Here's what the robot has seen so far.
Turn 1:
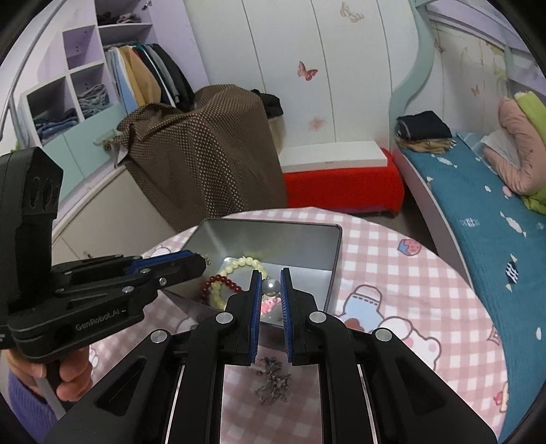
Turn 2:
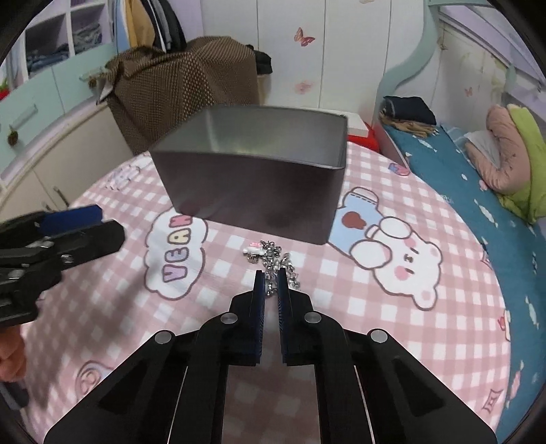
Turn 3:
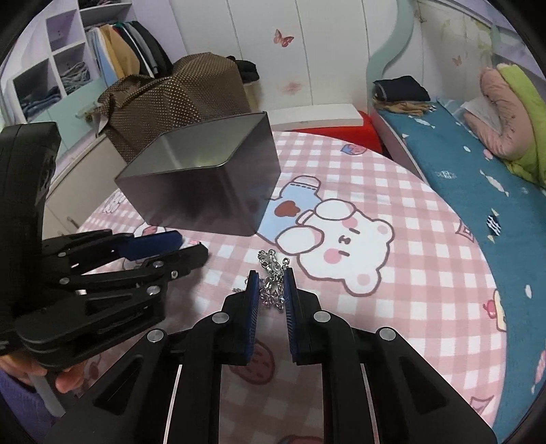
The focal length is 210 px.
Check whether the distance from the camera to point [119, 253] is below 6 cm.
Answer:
No
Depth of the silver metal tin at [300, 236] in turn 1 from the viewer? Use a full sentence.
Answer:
The range from the camera to the silver metal tin at [300, 236] in turn 1 is 19.3 cm.
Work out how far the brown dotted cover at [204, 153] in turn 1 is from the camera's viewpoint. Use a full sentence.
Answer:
The photo places the brown dotted cover at [204, 153] in turn 1 at a depth of 65.9 cm.
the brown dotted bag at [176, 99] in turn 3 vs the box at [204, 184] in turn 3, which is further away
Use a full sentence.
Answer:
Ranking the brown dotted bag at [176, 99] in turn 3 and the box at [204, 184] in turn 3 by depth, the farther comes out as the brown dotted bag.
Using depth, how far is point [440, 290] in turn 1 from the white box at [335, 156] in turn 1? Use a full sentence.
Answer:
Measured point to point, point [440, 290] in turn 1 and the white box at [335, 156] in turn 1 are 109.9 cm apart.
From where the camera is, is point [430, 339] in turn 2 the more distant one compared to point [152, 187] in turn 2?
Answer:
No
